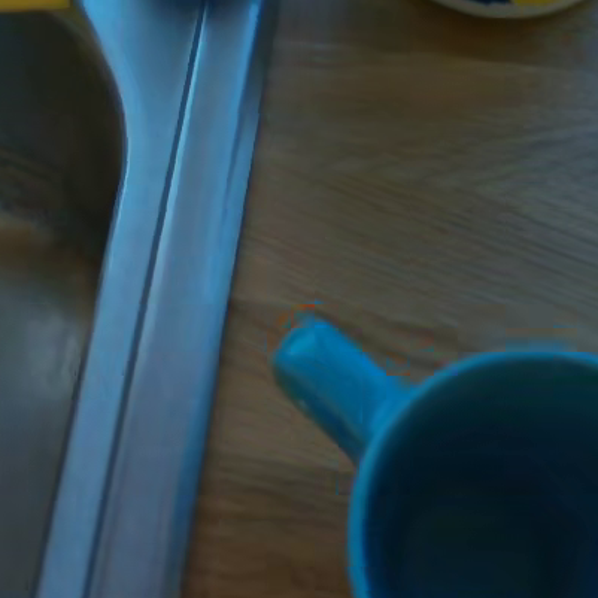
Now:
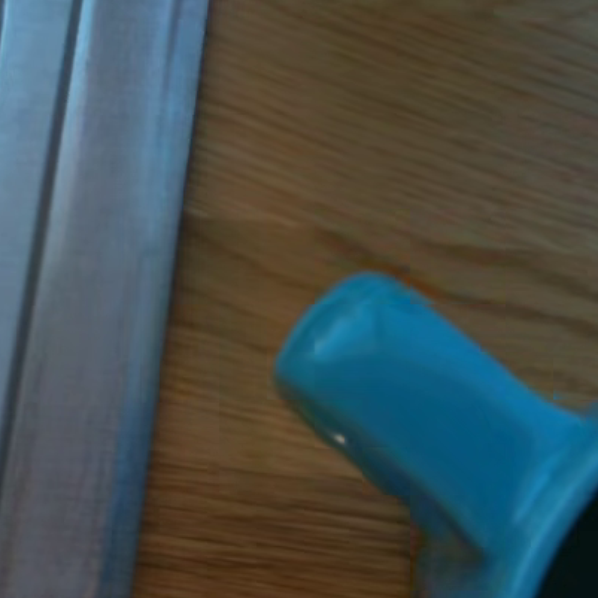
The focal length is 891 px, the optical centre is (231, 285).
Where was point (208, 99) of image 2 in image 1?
[248, 227]
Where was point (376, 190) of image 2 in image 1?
[351, 287]
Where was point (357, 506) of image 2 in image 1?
[333, 483]
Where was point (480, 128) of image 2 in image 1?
[418, 251]
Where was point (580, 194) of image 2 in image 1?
[480, 294]
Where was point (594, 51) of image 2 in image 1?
[491, 206]
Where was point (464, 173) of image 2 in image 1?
[407, 279]
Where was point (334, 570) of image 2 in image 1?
[317, 523]
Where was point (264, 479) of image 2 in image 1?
[275, 464]
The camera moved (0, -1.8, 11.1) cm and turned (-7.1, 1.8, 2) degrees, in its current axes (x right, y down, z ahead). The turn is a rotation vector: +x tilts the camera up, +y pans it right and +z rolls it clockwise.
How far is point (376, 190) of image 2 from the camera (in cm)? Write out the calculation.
Match in image 1: (351, 287)
Lens distortion: small
Corrected for the turn = (351, 287) rotated by (7.1, -1.8, -2) degrees = (321, 173)
Shift in x = 321 - 376 = -55 px
Pixels from centre = 321 - 231 = 90 px
Depth = (focal length * move right - pixels from centre * move ahead) / shift = (891 * 0 - 90 * 11.1) / (-55) = (0 - 999) / (-55) = -999 / (-55) = 18.2 cm
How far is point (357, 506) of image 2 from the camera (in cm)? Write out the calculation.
Match in image 1: (333, 483)
Lens distortion: small
Corrected for the turn = (333, 483) rotated by (7.1, -1.8, -2) degrees = (308, 366)
Shift in y = 366 - 506 = -140 px
Pixels from centre = 366 - 285 = 81 px
Depth = (focal length * move down - pixels from centre * move ahead) / shift = (891 * (-1.8) - 81 * 11.1) / (-140) = (-1603.8 - 899.1) / (-140) = -2502.9 / (-140) = 17.9 cm
